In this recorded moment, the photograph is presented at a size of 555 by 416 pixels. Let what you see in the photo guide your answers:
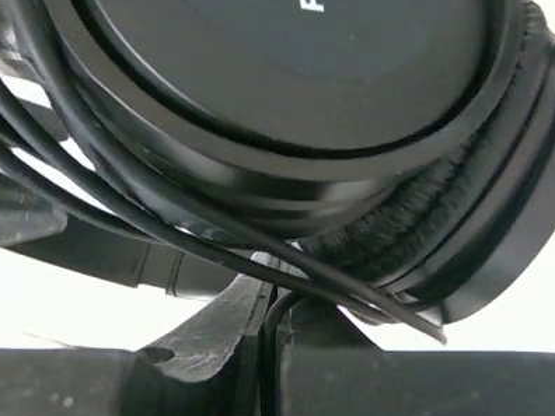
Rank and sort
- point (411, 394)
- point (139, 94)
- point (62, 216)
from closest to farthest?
point (411, 394), point (139, 94), point (62, 216)

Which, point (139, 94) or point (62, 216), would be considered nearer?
point (139, 94)

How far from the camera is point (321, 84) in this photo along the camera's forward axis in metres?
0.075

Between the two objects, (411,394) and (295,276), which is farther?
(295,276)

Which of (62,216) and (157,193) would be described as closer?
(157,193)

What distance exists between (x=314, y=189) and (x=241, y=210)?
0.014m

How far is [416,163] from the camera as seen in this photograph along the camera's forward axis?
7.7 centimetres

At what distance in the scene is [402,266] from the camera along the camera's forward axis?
9.9 centimetres

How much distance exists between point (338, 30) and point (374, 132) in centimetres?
1.6

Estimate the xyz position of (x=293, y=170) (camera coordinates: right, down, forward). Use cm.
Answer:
(0.2, -0.5, 7.3)

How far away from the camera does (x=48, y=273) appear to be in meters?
0.364

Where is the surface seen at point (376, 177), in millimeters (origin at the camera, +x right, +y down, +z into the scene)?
(14, -4, 76)

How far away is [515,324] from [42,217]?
186mm

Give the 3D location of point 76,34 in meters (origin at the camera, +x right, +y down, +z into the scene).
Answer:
(-0.026, -0.022, 0.071)

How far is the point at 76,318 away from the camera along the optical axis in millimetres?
381

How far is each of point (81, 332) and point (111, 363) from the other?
0.383m

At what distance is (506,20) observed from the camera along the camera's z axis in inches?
3.23

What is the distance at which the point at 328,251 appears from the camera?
101 mm

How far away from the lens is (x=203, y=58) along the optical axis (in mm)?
72

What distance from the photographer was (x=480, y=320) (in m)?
0.234

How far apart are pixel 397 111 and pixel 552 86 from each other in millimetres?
32

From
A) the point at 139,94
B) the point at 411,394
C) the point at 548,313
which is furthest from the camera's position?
the point at 548,313
